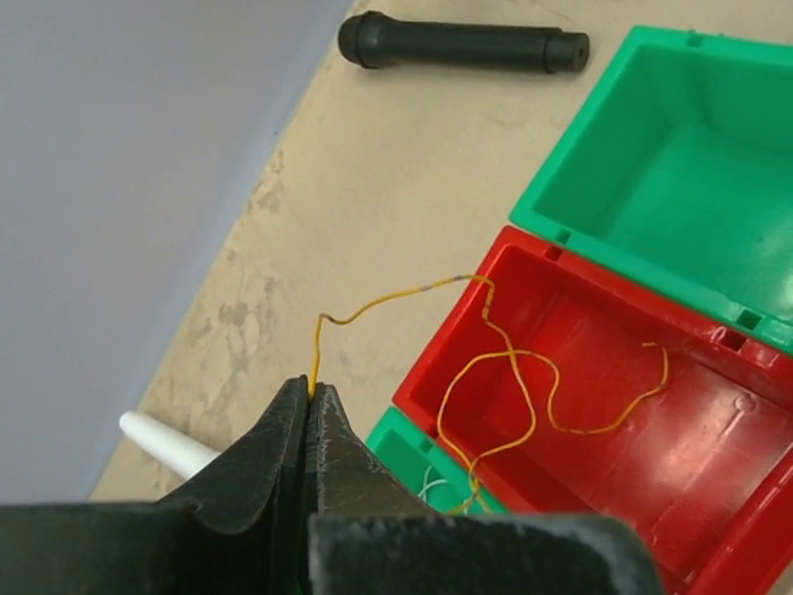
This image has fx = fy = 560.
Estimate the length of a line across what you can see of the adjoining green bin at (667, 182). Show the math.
Physical size ~ 12.0 cm
Edge pixels: (650, 287), (765, 45)
Size in pixels = sqrt((765 - 650)**2 + (287 - 45)**2) = 268 px
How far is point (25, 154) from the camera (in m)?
0.51
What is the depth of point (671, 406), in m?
0.30
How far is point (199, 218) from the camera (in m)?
0.63
